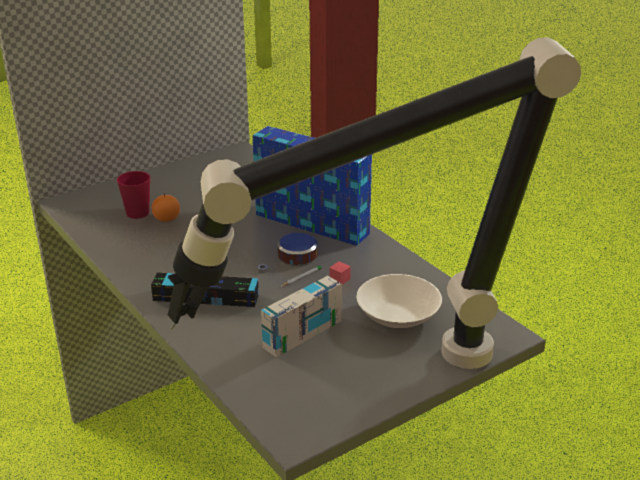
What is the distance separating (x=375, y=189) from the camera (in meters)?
3.732

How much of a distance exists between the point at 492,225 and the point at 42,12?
1118 mm

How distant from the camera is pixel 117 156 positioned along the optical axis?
2.286m

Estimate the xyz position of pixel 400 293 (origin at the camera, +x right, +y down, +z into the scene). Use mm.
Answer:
(159, 106, 1845)

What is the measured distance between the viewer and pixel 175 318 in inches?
60.15

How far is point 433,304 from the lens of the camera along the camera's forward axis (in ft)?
5.883

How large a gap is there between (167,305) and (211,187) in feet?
1.796

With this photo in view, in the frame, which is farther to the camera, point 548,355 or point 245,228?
point 548,355

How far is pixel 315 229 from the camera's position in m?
2.067

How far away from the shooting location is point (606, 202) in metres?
3.627

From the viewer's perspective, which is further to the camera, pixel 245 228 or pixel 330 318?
pixel 245 228

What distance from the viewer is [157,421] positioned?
101.22 inches

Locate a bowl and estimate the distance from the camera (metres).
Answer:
(399, 300), 1.839 metres

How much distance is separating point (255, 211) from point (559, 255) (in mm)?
1517

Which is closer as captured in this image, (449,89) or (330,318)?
(449,89)

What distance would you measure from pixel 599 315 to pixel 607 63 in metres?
2.362

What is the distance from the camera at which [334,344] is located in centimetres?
172.6

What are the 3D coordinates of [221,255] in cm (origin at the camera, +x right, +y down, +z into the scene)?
(-15.3, 2.4, 144.3)

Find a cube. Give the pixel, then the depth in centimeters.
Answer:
[340, 272], 188.0 centimeters
